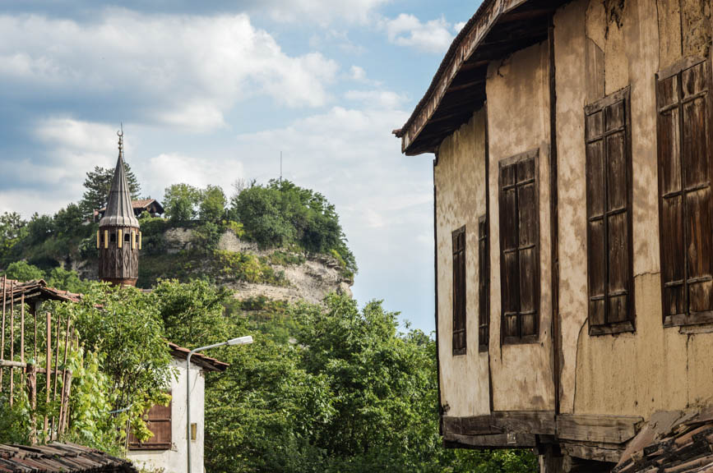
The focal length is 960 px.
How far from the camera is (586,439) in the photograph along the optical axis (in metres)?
7.81

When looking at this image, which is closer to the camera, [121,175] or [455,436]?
[455,436]

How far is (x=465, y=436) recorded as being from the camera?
11141mm

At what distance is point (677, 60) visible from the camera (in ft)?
22.4

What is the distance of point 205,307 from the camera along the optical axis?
40.1 m

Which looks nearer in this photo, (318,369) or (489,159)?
(489,159)

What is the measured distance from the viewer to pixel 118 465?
1119cm

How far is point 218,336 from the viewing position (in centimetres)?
3944

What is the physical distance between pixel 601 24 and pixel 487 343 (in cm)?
386

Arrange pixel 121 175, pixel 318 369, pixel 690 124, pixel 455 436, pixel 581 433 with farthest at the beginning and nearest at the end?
pixel 121 175, pixel 318 369, pixel 455 436, pixel 581 433, pixel 690 124

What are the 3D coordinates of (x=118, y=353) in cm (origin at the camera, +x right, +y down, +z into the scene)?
(-452, 223, 1827)

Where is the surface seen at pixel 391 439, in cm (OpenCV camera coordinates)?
(137, 808, 3812)

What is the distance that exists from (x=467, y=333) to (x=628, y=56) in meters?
4.70

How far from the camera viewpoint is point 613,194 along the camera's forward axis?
7.52m

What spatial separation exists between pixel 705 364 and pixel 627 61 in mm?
2477

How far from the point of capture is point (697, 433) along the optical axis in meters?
5.99

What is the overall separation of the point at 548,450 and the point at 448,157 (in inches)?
198

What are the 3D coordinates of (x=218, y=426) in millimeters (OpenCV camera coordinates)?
(-5006, 6899, 34812)

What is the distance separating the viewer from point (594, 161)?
25.5 ft

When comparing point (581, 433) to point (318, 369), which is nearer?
point (581, 433)

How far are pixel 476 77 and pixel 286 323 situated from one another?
60026 mm

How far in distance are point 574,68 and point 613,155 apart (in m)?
1.03

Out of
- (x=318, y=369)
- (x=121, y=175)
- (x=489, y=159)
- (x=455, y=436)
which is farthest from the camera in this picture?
(x=121, y=175)
